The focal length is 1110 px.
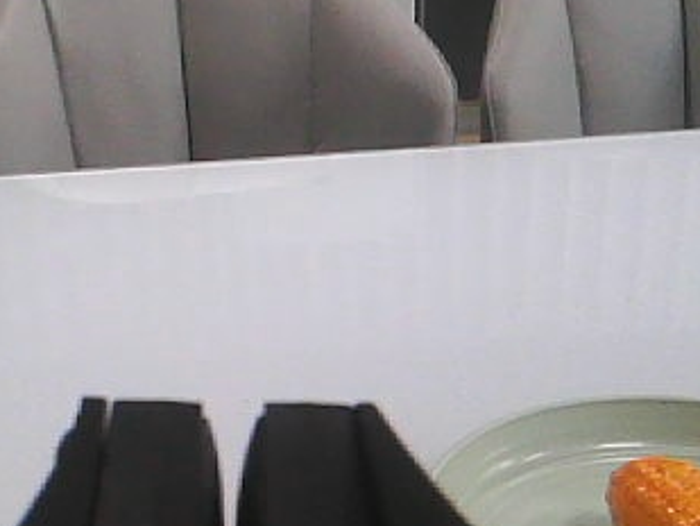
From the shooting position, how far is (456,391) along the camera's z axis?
21.46 inches

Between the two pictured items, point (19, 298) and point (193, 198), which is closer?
point (19, 298)

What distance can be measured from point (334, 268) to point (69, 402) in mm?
206

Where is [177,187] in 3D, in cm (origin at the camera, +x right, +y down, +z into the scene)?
(-13.2, -5.8, 84.0)

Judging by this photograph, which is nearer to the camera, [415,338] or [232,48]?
[415,338]

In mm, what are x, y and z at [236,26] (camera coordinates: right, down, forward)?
(-117, -246, 1138)

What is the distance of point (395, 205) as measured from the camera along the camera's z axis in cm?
79.0

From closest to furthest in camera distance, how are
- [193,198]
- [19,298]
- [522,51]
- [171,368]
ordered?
[171,368] < [19,298] < [193,198] < [522,51]

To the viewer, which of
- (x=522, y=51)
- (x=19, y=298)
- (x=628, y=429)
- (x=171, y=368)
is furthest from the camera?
(x=522, y=51)

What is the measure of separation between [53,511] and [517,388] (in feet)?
1.543

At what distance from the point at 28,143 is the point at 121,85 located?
12.2 centimetres

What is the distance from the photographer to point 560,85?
1167mm

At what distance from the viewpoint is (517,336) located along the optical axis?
0.597 metres

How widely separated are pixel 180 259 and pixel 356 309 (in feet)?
0.456

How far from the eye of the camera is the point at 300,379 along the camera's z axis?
557 millimetres

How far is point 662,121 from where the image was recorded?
1232 millimetres

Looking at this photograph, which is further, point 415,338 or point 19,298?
point 19,298

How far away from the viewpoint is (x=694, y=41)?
4.018ft

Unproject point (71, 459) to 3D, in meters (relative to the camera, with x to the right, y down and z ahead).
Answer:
(-0.025, 0.017, 0.098)

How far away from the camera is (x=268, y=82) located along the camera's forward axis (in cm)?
114.1

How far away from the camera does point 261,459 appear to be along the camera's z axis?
0.335 feet

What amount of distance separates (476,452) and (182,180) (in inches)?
18.52

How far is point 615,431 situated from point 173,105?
0.776 m
